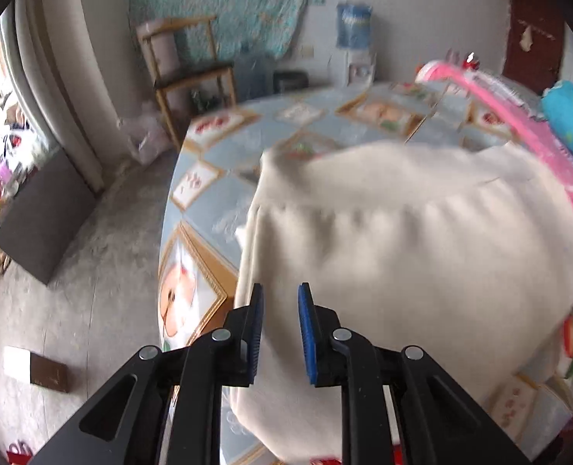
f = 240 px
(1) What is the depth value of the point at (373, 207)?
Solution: Approximately 18.9cm
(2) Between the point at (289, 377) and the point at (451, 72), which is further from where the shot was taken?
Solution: The point at (451, 72)
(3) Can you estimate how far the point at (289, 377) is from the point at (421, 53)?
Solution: Approximately 247.0cm
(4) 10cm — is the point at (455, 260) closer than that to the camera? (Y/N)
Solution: N
